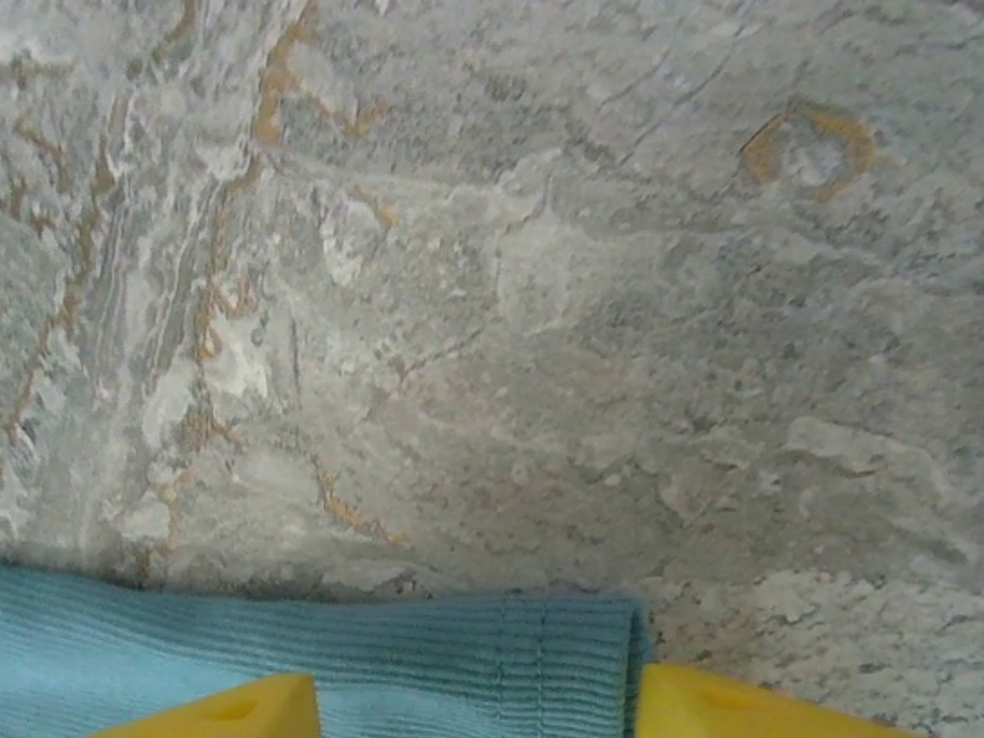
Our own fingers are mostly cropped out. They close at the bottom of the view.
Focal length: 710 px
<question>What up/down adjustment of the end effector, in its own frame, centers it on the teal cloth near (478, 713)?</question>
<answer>Around 0.7 cm down, I think.</answer>
